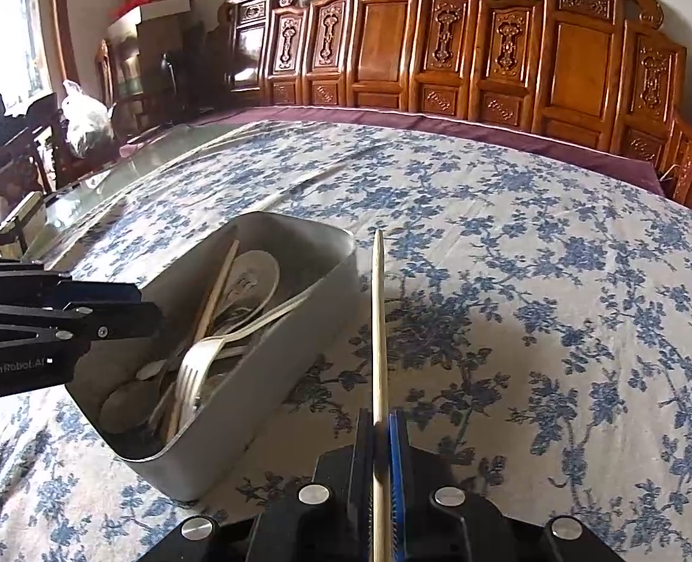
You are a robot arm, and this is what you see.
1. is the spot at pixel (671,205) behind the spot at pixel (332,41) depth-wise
No
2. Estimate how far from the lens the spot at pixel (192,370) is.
~0.208 meters
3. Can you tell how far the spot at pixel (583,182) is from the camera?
~0.460 meters
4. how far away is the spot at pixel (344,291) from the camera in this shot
~0.252 meters
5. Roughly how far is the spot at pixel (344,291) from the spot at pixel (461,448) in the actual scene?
~0.126 meters
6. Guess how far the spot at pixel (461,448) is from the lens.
~0.185 meters
